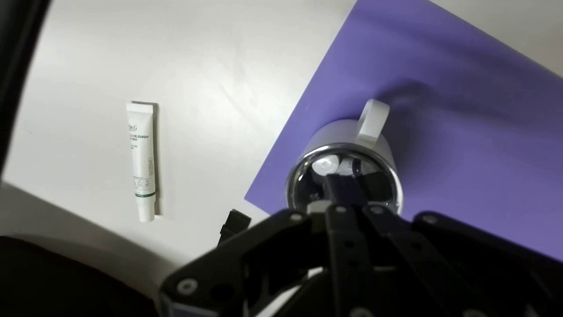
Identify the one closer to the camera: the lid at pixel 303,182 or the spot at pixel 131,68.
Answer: The lid at pixel 303,182.
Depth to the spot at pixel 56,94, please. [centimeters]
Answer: Approx. 39.1 cm.
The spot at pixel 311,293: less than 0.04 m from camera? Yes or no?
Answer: No.
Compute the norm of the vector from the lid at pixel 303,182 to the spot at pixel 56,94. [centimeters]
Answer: Approx. 33.8 cm.
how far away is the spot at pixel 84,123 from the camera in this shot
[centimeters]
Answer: Approx. 39.5 cm.
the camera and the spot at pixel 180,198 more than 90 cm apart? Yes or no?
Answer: No.
